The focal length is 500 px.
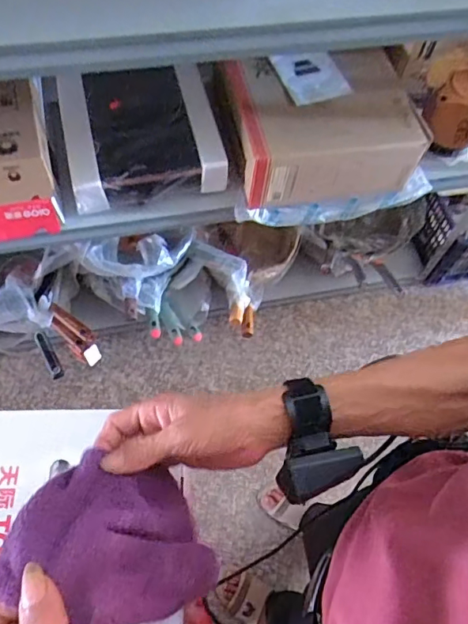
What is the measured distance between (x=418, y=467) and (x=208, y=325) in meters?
1.142

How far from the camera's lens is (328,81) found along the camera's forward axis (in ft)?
3.763

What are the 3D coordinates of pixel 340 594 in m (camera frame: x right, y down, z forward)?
(0.090, 0.238, 0.404)

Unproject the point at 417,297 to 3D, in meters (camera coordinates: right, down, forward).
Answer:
(0.639, -0.046, 1.751)

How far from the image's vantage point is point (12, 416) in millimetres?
512

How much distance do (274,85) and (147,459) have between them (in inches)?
38.95

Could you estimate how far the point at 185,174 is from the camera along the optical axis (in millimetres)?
1098

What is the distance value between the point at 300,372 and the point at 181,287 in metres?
0.457

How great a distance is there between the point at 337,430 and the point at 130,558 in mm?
192

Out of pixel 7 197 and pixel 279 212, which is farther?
pixel 279 212

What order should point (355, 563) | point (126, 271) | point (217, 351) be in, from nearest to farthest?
point (355, 563) → point (126, 271) → point (217, 351)

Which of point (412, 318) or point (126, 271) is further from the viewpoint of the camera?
point (412, 318)

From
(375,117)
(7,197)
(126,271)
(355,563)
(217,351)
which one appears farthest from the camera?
(217,351)

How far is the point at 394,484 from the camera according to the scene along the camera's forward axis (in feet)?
1.524

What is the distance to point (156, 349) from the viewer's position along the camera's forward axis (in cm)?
155.2

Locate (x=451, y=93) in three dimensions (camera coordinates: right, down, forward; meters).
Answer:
(0.484, -0.484, 1.151)

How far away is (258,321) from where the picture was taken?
63.88 inches

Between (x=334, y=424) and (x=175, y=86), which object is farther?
(x=175, y=86)

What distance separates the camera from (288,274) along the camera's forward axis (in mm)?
1595

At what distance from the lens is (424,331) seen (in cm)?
166.7

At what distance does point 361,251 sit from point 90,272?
0.858 meters

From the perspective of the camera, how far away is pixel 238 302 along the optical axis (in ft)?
4.662

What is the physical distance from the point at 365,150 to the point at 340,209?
0.166 meters
